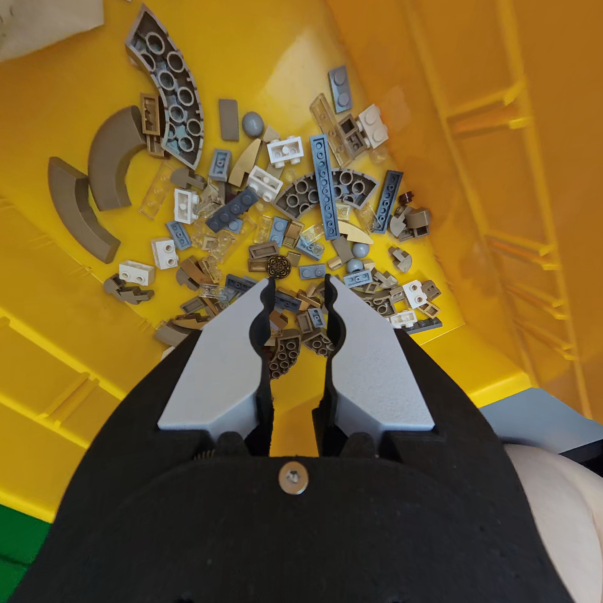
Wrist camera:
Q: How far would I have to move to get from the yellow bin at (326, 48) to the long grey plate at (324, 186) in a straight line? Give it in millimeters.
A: 55 millimeters
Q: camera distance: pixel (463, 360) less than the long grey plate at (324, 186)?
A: Nope
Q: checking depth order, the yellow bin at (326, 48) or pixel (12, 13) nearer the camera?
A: Pixel (12, 13)
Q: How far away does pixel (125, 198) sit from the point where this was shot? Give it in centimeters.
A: 13.5 centimeters
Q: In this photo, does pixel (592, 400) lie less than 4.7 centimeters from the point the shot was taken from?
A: Nope
